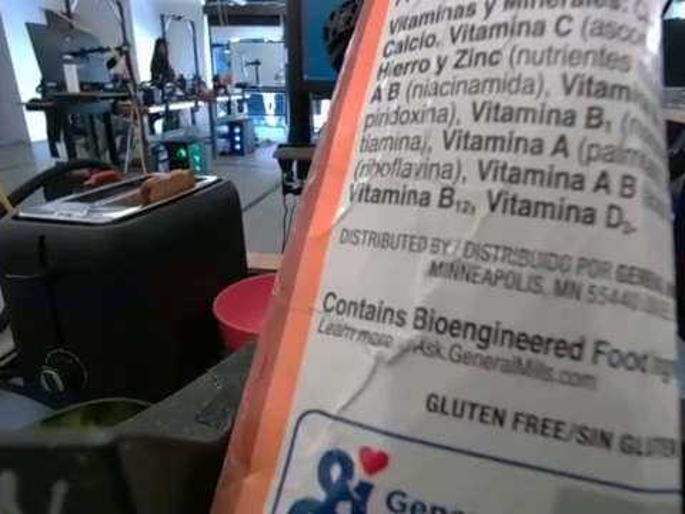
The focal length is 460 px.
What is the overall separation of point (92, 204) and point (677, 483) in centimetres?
45.1

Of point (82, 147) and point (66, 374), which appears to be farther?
point (82, 147)

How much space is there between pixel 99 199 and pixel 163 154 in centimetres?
394.2

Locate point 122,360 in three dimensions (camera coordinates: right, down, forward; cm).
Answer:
(-18.5, 8.7, 39.1)

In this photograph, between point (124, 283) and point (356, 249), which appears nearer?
point (356, 249)

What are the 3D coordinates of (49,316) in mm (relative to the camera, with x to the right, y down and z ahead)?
(-236, 48, 377)

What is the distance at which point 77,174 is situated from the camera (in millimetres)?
2531

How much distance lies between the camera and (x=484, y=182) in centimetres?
5.9

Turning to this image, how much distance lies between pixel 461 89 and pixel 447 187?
1.4 centimetres

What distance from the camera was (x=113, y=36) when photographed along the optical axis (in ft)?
12.77

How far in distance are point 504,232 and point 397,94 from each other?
26mm

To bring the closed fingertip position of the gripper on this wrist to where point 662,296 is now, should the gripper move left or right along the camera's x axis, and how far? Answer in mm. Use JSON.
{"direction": "right", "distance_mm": 23}

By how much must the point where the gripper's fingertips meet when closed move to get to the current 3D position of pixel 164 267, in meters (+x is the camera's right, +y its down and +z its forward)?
(-0.170, -0.011, 0.303)

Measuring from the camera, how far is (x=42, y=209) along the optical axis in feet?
1.29

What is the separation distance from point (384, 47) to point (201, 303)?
438mm

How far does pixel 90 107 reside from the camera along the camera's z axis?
3.59 m

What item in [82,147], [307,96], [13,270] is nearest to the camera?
[13,270]

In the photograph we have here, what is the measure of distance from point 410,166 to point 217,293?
46.6 cm

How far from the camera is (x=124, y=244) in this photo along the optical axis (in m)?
0.37

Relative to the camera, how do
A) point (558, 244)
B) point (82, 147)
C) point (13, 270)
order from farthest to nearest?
point (82, 147) > point (13, 270) > point (558, 244)

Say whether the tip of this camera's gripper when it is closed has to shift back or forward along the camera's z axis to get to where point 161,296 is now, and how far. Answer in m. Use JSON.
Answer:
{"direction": "forward", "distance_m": 0.303}

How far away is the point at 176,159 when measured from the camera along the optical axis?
4.14m

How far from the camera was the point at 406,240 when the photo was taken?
60 mm

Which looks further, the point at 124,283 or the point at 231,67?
the point at 231,67

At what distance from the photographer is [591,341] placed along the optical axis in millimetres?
51

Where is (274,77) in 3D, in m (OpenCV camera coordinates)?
(-0.682, -1.815, 4.717)

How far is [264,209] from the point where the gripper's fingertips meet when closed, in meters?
3.81
